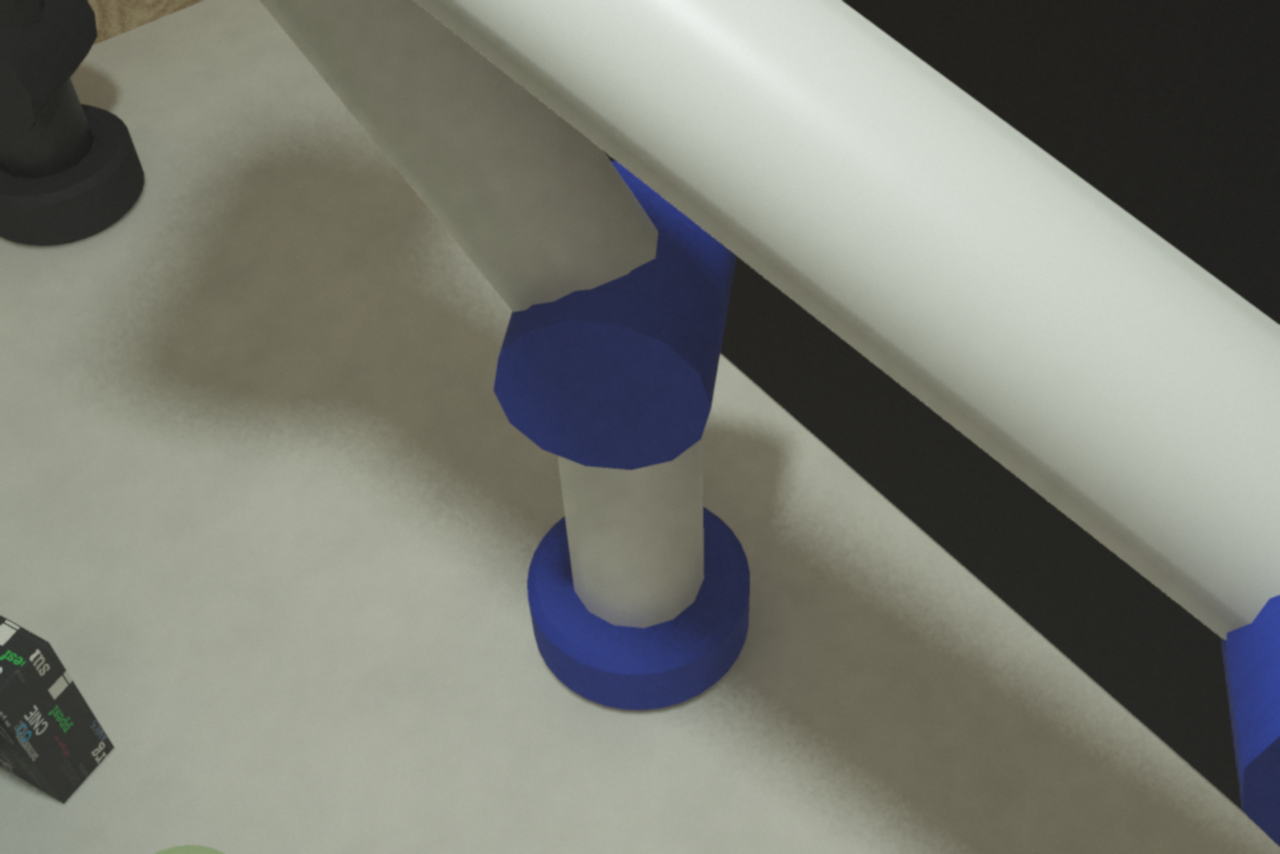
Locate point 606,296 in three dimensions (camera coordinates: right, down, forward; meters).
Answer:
(-0.010, -0.040, 0.446)

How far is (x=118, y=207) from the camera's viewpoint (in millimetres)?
804

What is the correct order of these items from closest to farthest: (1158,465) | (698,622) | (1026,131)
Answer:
(1158,465), (698,622), (1026,131)

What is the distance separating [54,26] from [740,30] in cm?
57.5

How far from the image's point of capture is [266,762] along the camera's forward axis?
0.587 meters

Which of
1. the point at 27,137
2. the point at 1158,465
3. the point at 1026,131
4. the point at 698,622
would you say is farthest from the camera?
the point at 1026,131

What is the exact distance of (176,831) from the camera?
569mm

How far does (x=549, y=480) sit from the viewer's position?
26.70 inches

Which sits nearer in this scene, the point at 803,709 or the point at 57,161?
the point at 803,709

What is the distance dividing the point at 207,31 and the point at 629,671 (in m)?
0.570

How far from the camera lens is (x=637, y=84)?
28.5 cm

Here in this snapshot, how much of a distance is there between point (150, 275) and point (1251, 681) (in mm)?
651

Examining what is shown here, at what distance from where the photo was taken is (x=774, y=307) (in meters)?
1.605

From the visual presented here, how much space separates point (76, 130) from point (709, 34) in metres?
0.600

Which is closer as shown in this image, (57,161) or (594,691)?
(594,691)

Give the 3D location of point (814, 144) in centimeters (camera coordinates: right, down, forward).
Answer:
(3.3, -5.3, 27.5)

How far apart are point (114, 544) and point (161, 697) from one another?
0.089 metres

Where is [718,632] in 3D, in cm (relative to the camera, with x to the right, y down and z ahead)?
(3.1, 8.1, 58.0)

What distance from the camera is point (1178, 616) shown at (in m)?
1.322

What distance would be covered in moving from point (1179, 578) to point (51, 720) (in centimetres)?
43.4

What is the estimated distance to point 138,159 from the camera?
823 mm

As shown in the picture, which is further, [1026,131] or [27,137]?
[1026,131]

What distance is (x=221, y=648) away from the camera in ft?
2.048
